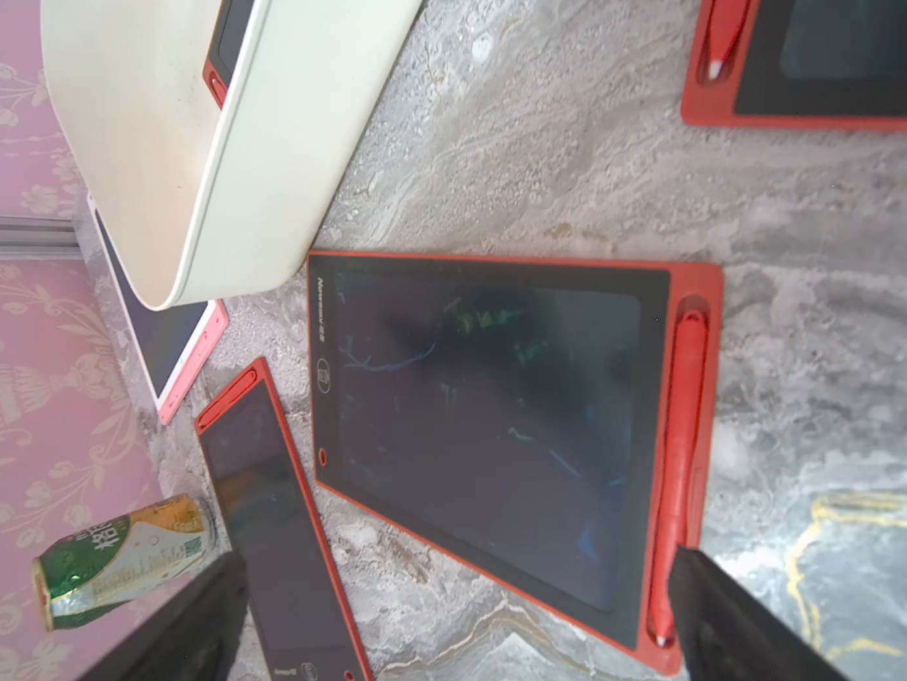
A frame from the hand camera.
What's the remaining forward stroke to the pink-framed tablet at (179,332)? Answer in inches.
~11.5 inches.

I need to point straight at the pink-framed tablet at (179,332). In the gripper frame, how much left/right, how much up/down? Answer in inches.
Left: 10.1 inches, then down: 3.7 inches.

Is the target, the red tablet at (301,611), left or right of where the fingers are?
Left.

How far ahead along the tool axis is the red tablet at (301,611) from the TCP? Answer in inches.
~5.5 inches.

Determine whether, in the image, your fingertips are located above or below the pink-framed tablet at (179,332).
Below.

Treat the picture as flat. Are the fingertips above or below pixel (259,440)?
Below.

